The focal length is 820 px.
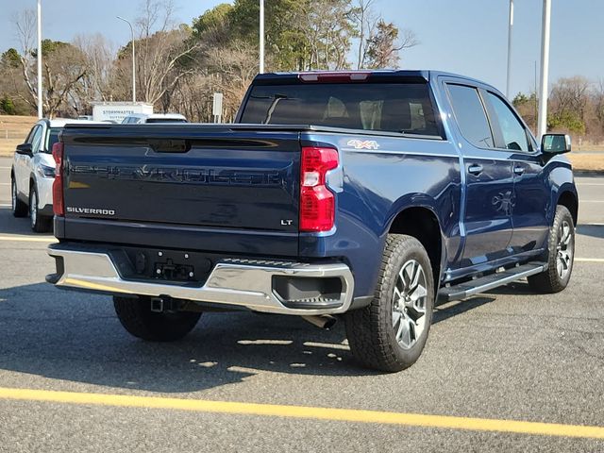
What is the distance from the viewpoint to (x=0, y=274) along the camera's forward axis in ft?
28.2

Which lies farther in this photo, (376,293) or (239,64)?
(239,64)

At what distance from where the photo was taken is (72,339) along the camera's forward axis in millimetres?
5941

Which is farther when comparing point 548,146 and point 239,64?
point 239,64

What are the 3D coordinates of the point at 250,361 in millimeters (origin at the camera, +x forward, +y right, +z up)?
(5430, -340, -896)

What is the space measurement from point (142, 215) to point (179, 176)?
0.37 meters

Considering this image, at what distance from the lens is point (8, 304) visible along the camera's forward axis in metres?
7.11

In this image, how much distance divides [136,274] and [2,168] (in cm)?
2525

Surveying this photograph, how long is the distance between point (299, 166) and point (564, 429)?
6.29ft

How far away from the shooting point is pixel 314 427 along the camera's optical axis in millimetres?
4168

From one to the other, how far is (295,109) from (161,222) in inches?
85.3

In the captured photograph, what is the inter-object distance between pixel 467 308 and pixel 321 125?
2230mm

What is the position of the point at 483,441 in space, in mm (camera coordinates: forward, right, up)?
(4004, 887, -1048)

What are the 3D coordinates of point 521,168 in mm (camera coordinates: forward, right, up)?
(6895, 1844, 488)

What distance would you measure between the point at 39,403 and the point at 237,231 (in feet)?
4.71

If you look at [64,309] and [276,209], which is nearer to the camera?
[276,209]

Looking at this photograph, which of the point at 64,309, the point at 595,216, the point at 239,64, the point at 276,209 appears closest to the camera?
the point at 276,209

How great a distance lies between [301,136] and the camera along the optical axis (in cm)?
434

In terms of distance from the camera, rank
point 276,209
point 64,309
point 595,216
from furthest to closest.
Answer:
point 595,216, point 64,309, point 276,209

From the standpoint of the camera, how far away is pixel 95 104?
4528 centimetres

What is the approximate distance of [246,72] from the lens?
52375mm

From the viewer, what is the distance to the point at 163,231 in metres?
4.75

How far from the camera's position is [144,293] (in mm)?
4754
